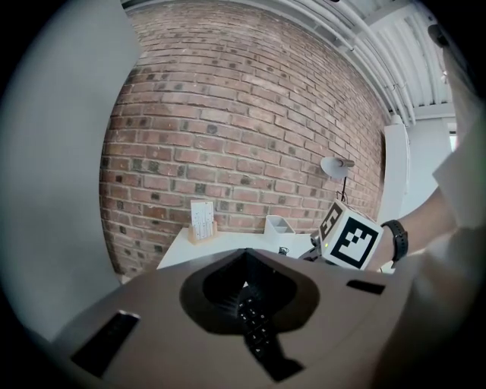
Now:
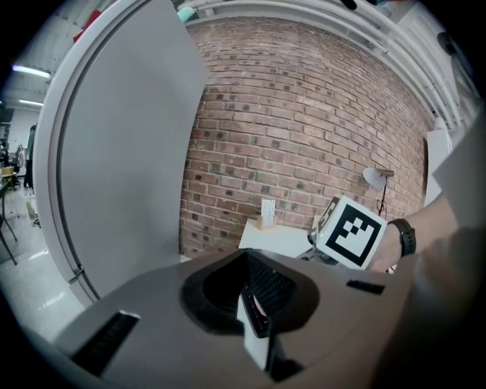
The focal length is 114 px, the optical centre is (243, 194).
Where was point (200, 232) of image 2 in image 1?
[133, 248]
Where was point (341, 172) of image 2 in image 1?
[295, 163]
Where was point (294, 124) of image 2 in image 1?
[236, 106]
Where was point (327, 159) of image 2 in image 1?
[278, 148]
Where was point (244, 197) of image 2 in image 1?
[174, 200]
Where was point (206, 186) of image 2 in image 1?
[128, 190]
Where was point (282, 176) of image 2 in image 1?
[221, 170]
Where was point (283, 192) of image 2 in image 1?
[224, 190]
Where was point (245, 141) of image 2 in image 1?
[173, 127]
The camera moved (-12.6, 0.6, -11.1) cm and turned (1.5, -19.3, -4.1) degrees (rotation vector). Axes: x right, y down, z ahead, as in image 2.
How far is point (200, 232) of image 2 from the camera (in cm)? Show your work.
Match in image 1: (133, 248)
Lens distortion: too large to triangulate
Depth ≈ 63.8 cm
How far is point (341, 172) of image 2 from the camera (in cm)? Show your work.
Match in image 1: (295, 163)
Lens distortion: too large to triangulate
Depth ≈ 50.8 cm
